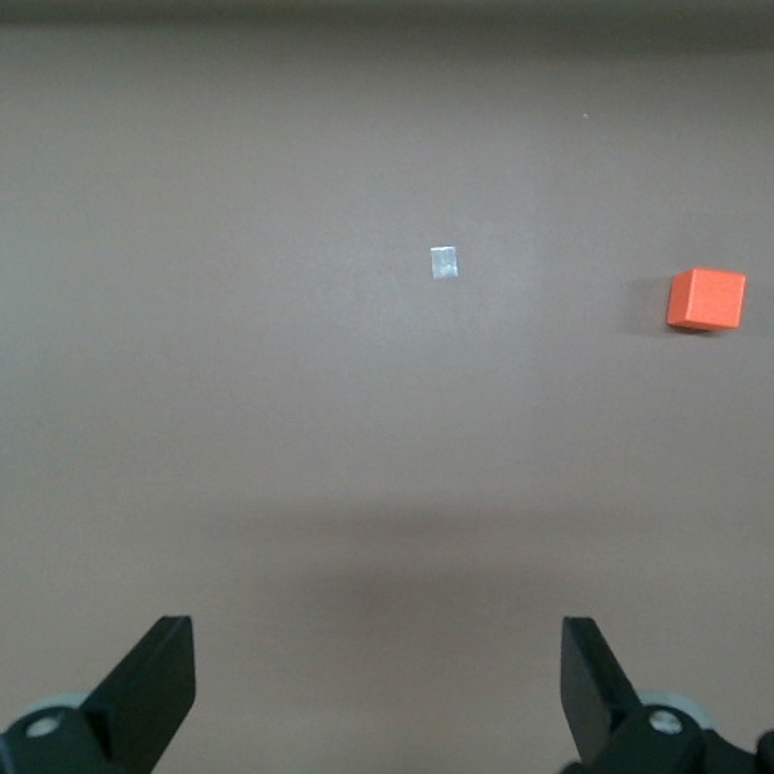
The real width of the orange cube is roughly 65 mm.
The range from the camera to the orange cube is 555 mm.
